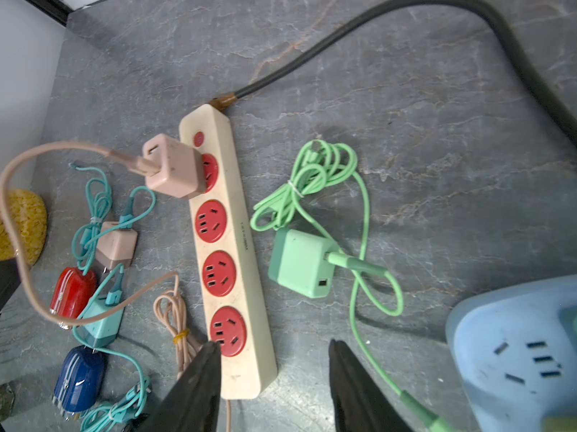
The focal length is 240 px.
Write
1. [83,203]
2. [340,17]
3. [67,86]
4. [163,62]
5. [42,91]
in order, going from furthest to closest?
[42,91] > [67,86] > [83,203] > [163,62] > [340,17]

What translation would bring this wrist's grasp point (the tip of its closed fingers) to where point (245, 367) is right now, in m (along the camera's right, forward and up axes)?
(-0.029, 0.095, -0.061)

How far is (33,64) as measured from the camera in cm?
45.4

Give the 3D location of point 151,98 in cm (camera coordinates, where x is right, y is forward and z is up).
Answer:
(-18.7, 31.8, 15.0)

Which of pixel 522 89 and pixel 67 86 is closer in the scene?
pixel 522 89

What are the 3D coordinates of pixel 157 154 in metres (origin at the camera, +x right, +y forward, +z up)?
(-0.106, 0.187, 0.045)

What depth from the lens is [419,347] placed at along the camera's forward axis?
0.173 m

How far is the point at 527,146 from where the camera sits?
0.535ft

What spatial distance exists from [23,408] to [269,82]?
593 mm

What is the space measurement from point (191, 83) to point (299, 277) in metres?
0.258

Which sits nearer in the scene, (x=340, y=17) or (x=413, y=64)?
(x=413, y=64)

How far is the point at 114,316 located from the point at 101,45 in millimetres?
408

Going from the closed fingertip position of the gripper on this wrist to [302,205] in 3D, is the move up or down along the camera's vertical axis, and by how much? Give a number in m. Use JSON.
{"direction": "up", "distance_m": 0.059}

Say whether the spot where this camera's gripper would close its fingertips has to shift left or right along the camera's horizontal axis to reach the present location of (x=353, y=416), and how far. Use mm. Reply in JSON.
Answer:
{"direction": "right", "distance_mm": 24}

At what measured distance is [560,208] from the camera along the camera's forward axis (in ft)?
0.506

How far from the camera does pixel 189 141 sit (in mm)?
242

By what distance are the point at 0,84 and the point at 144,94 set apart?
36.4 cm

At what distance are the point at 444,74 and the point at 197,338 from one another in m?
0.307

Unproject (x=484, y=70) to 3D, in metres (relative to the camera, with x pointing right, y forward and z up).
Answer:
(0.135, 0.176, 0.094)

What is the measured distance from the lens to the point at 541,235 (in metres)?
0.156

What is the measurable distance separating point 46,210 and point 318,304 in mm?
501

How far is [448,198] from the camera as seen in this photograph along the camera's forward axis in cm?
17.6

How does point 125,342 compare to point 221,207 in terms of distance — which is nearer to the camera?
point 221,207

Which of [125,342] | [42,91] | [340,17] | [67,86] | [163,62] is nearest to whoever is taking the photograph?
[340,17]

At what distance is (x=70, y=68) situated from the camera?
42.1 cm

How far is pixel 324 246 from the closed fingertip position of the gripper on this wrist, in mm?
88

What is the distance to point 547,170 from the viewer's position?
0.519 ft
